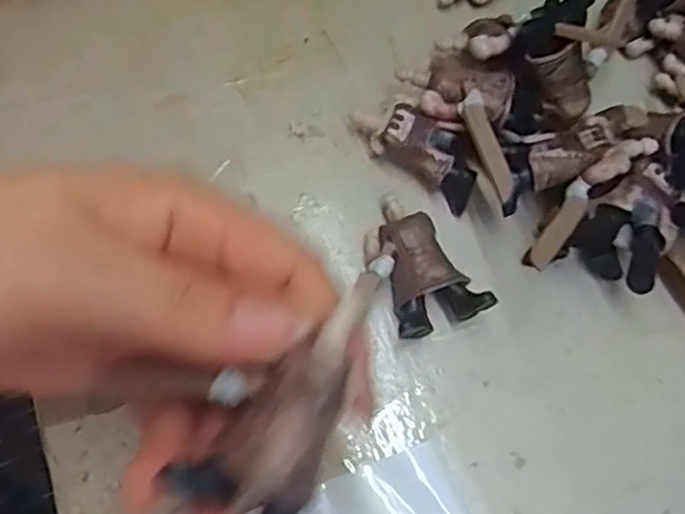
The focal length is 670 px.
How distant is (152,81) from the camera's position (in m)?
0.303

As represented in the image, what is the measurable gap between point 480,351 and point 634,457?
6.8 cm

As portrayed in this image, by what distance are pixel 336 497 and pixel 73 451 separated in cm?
10.0

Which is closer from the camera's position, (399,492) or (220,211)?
(220,211)

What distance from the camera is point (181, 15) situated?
1.046 feet

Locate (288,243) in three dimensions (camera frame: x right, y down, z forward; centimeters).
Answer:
(-1.4, -0.3, 17.1)

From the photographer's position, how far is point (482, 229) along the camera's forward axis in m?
0.282

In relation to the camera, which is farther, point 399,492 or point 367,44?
point 367,44

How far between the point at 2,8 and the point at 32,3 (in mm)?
14

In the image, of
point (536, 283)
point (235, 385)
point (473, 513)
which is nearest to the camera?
point (235, 385)

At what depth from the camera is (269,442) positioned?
152mm

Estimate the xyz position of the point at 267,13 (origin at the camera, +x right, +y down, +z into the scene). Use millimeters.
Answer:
(-35, -114, 314)

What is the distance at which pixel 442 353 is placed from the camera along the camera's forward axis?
26.5cm

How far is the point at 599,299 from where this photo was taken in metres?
0.271

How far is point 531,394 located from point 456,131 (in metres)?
0.108

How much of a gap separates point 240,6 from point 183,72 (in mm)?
44

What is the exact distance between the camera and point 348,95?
0.301 m

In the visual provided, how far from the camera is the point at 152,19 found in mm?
319

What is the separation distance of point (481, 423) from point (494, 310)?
4.5 centimetres

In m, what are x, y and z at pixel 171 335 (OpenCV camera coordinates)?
(-0.039, 0.018, 0.154)

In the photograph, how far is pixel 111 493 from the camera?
0.249 m

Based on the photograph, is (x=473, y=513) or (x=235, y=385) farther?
(x=473, y=513)

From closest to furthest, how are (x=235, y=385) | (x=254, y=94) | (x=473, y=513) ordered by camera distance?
(x=235, y=385)
(x=473, y=513)
(x=254, y=94)
